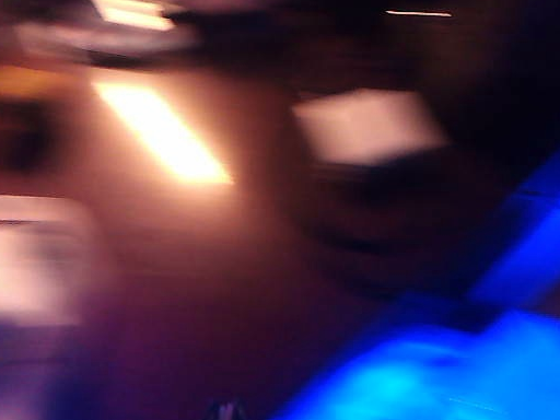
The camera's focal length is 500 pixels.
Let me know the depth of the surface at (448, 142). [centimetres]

47.0 cm, roughly.

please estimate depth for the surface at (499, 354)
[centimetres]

36.0 cm.

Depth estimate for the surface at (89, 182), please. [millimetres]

Close to 445 mm.

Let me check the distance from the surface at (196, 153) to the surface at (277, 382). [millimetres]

~225 mm

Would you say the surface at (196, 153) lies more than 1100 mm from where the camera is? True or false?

false

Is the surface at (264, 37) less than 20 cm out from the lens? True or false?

false

